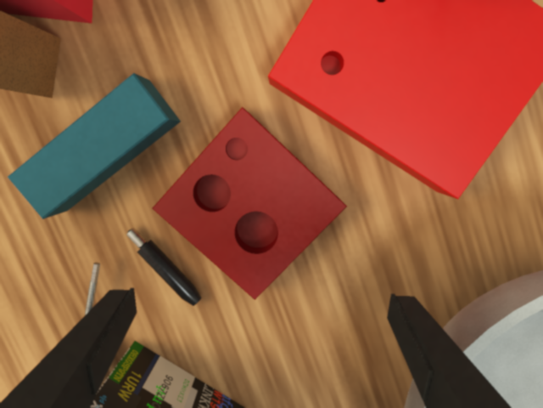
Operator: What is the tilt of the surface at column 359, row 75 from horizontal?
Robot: Approximately 0°
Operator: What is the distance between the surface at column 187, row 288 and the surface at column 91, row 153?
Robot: Approximately 3.2 inches
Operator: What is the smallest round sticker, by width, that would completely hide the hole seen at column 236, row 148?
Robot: Approximately 0.4 inches
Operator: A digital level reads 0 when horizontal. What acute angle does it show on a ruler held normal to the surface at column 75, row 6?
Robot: Approximately 0°
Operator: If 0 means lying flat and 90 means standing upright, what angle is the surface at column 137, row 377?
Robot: Approximately 90°
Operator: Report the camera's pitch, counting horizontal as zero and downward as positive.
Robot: Approximately 81°
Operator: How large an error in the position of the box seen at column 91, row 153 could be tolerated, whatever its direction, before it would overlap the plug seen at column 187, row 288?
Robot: Approximately 1.1 inches
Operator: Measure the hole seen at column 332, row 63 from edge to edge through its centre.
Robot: Approximately 0.4 inches
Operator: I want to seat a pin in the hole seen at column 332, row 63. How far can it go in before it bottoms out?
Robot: Approximately 0.4 inches
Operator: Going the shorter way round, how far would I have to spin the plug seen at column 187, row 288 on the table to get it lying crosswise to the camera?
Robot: Approximately 48°
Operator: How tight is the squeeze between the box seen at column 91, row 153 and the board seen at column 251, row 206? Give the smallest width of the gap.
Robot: Approximately 0.8 inches
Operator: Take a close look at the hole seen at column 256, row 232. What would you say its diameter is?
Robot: Approximately 0.8 inches
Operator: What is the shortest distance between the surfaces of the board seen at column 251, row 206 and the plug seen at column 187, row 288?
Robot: Approximately 0.7 inches
